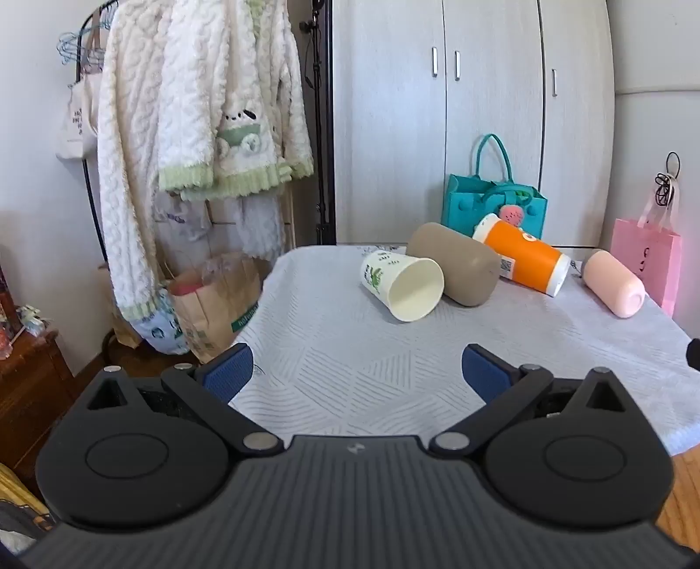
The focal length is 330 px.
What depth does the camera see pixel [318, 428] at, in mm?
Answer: 208
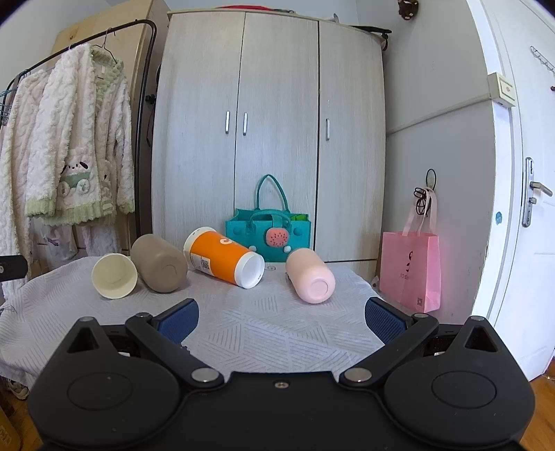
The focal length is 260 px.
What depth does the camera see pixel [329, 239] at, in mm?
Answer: 1124
